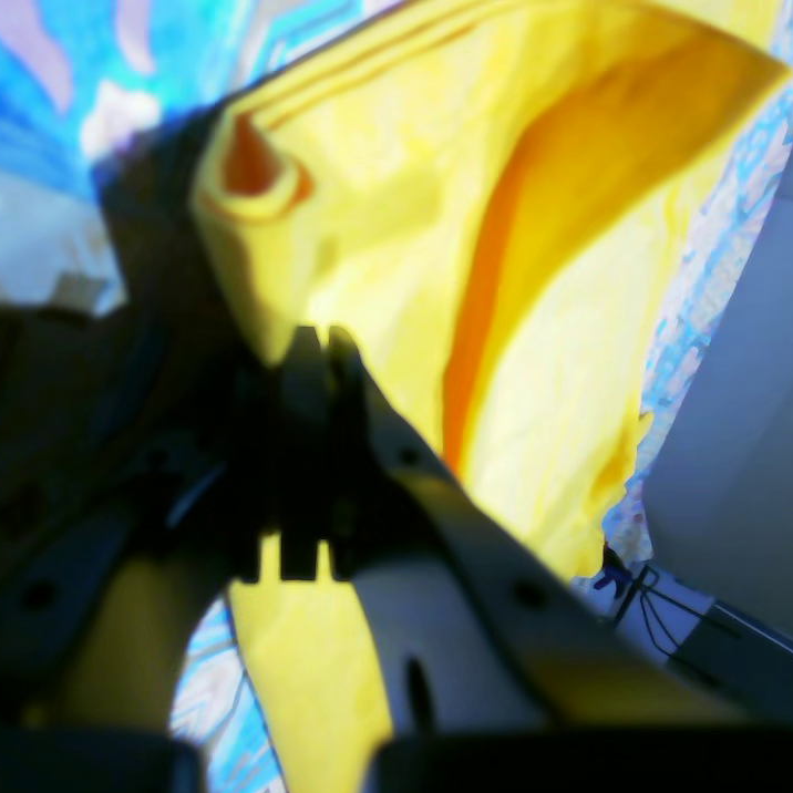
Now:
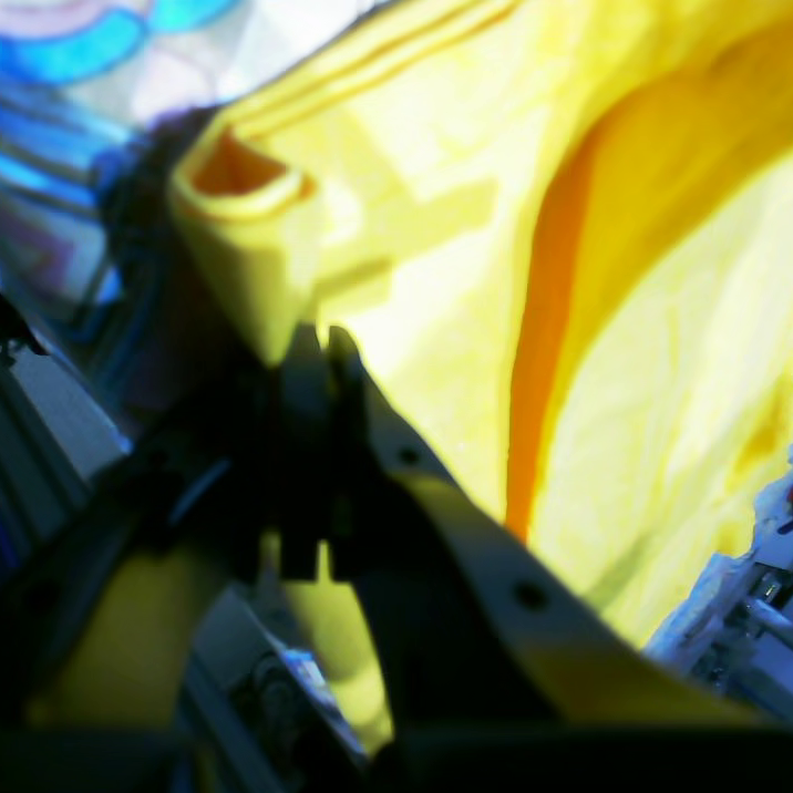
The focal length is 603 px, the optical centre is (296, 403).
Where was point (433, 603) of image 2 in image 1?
on the gripper
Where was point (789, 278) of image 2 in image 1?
[529, 450]
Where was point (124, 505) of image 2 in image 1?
on the gripper
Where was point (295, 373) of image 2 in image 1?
on the gripper
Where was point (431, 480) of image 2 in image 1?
on the gripper
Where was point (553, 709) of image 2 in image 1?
on the gripper
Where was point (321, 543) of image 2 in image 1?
on the gripper
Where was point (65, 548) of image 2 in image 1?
on the gripper
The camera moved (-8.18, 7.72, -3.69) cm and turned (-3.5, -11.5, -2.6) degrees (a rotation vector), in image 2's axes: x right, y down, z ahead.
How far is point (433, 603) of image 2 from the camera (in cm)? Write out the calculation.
In image 1: it moves with the camera, so can't triangulate
Depth by eye: about 7.3 cm
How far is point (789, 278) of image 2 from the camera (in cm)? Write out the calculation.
In image 1: (529, 450)
Lens distortion: small
Without the rotation = (529, 450) rotated by (3.5, 11.5, 2.6) degrees = (679, 431)
Parallax in y = 431 - 278 = 153 px
Pixels from centre = 431 - 403 = 28 px
Depth = (focal length * move down - pixels from centre * move ahead) / parallax = (603 * 7.72 - 28 * (-3.69)) / 153 = (4655.16 - (-103.32)) / 153 = 4758.48 / 153 = 31.1 cm
